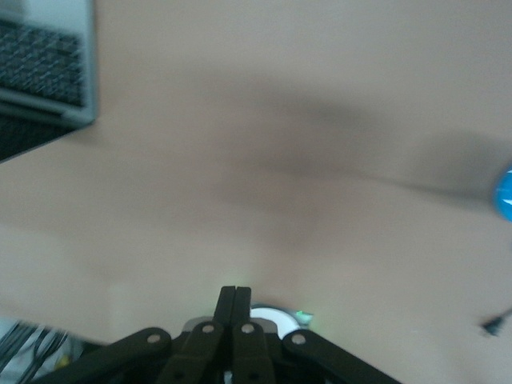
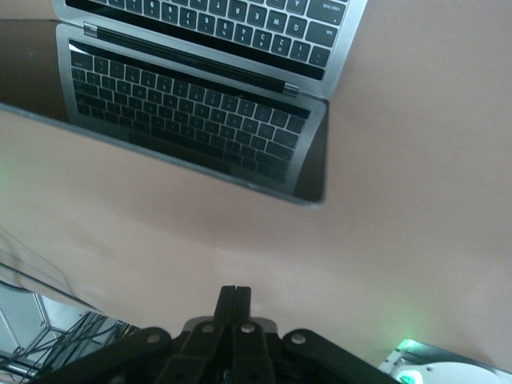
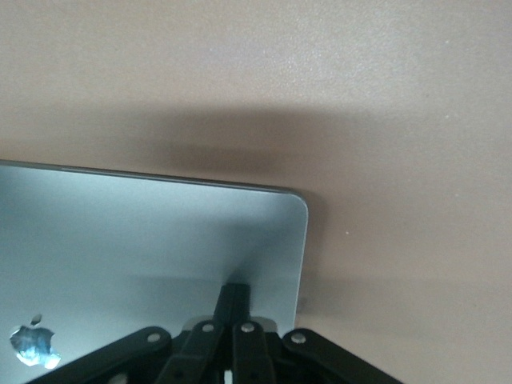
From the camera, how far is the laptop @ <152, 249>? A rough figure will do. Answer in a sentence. Seen from the camera, the laptop @ <152, 249> lies at a depth of 0.16m.
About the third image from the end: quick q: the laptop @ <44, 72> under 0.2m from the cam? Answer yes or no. no
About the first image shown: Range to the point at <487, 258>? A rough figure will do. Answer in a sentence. The point at <487, 258> is at a depth of 0.55m.
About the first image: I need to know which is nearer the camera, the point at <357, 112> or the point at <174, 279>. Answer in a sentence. Of the point at <357, 112> and the point at <174, 279>, the lower depth value goes to the point at <357, 112>.
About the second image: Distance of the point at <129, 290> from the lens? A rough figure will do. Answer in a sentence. The point at <129, 290> lies at roughly 0.58m from the camera.
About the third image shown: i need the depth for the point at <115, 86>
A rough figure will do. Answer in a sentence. In camera coordinates, the point at <115, 86> has a depth of 0.15m.
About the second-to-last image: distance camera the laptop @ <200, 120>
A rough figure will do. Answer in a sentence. Along the camera's viewing axis, the laptop @ <200, 120> is 0.35m out.
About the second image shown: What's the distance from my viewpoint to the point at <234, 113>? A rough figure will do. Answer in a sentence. The distance between the lens and the point at <234, 113> is 0.34m.
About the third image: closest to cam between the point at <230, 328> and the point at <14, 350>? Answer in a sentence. The nearer to the camera, of the point at <230, 328> and the point at <14, 350>, is the point at <230, 328>.
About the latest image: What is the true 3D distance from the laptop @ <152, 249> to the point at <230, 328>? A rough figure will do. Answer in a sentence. The point at <230, 328> lies at a distance from the laptop @ <152, 249> of about 0.06m.
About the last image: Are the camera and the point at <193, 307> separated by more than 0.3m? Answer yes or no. no
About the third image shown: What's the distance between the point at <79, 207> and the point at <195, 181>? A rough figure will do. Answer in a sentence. The straight-line distance between the point at <79, 207> and the point at <195, 181> is 0.06m.
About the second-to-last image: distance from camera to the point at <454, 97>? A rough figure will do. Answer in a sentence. Seen from the camera, the point at <454, 97> lies at a depth of 0.29m.
